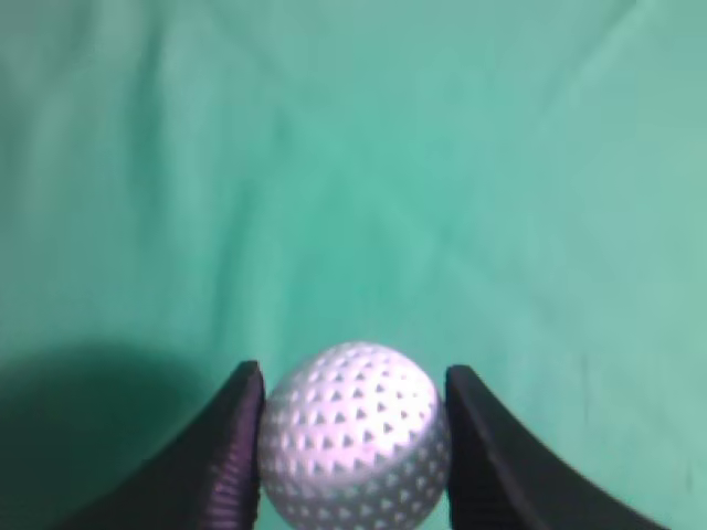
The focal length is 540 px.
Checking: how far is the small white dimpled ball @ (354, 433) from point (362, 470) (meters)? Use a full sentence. The Euclidean distance from the small white dimpled ball @ (354, 433) to point (362, 470) measures 0.006 m.
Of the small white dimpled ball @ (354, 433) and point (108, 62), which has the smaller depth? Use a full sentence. Looking at the small white dimpled ball @ (354, 433) and point (108, 62), what sits nearer the lens is the small white dimpled ball @ (354, 433).
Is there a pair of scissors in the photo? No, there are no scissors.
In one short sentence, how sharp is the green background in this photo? The green background is blurry and out of focus.
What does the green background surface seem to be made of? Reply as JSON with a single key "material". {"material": "fabric"}
